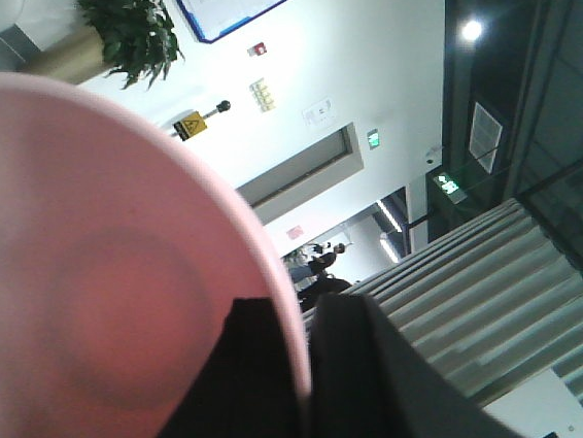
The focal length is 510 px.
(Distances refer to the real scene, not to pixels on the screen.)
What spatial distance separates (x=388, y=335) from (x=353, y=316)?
1.2 cm

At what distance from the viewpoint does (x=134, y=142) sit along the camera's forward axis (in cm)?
11.7

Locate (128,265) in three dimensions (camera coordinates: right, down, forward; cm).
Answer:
(-4.9, 1.4, 15.3)

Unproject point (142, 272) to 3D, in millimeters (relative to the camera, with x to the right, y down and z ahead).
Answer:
(-44, 16, 153)

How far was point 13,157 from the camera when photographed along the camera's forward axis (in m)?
0.125

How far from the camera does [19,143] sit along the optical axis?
121mm

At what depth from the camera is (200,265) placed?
148 millimetres

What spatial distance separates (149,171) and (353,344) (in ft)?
0.222

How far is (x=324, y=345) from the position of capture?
94 mm

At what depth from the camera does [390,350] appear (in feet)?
0.288

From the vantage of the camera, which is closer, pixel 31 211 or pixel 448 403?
pixel 448 403

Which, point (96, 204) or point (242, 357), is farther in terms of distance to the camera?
point (96, 204)

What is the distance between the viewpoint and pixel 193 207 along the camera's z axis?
13.4 cm

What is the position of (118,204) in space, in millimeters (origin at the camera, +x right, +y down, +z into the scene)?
(-48, -4, 141)

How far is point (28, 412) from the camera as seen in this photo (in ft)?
0.501

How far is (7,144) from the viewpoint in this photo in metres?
0.120

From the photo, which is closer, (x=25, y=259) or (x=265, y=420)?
(x=265, y=420)

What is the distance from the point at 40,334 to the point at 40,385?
0.015 metres

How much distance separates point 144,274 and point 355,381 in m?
0.086

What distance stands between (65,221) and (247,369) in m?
0.085

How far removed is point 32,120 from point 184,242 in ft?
0.170
